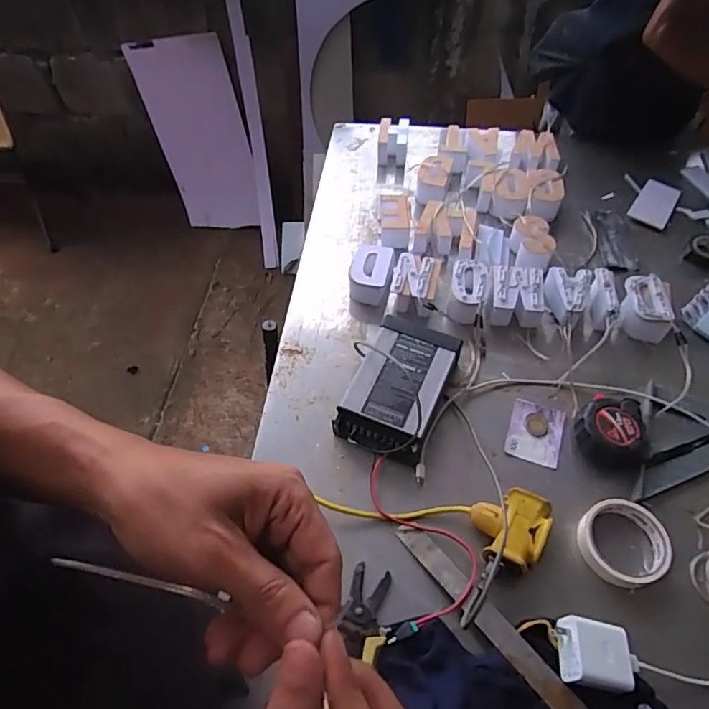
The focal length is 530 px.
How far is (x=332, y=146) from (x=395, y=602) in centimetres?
85.8

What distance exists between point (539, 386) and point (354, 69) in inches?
51.85

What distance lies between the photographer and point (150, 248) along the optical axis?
2.088 m

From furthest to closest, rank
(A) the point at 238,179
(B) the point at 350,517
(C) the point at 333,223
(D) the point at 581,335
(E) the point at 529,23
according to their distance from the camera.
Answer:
(A) the point at 238,179 → (E) the point at 529,23 → (C) the point at 333,223 → (D) the point at 581,335 → (B) the point at 350,517

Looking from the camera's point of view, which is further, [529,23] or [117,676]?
[529,23]

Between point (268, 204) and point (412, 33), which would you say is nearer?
point (412, 33)

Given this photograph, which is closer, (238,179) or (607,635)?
(607,635)

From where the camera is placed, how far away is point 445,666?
1.657ft

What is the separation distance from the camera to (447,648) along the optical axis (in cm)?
51.7

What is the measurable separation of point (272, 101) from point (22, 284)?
1144 millimetres

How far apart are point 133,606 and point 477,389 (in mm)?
524

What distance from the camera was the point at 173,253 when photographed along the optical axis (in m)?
2.058

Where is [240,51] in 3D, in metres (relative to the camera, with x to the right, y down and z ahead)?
(-0.353, -0.941, 1.635)

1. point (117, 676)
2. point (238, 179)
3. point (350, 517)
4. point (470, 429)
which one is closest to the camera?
point (117, 676)

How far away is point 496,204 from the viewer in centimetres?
90.5

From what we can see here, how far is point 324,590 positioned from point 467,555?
38.6cm

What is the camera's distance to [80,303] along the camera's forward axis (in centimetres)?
187.8

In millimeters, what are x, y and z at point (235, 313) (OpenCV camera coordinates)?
(-415, -141, 1830)

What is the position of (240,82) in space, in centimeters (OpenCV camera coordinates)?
(-37.2, -88.3, 171.3)

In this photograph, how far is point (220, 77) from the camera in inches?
67.43

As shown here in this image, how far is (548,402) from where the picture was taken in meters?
0.709

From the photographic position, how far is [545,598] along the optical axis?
558 mm

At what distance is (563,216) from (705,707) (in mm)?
728
